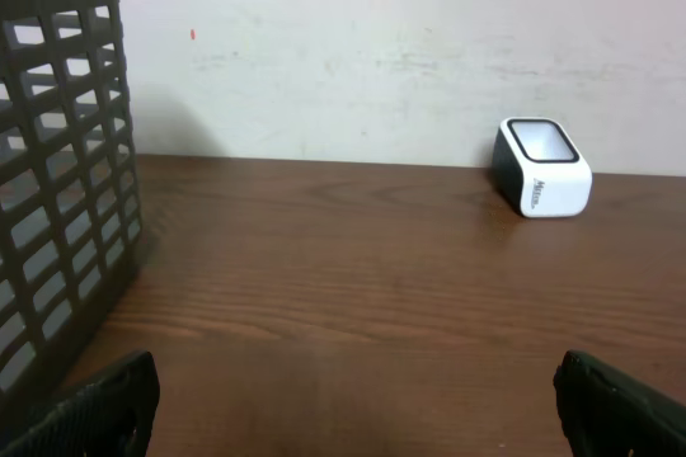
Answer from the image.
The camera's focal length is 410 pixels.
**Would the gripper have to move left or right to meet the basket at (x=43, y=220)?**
left

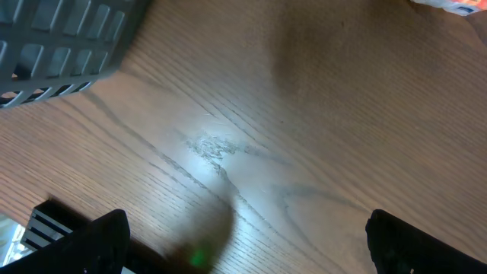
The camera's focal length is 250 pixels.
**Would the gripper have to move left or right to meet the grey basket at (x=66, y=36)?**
left

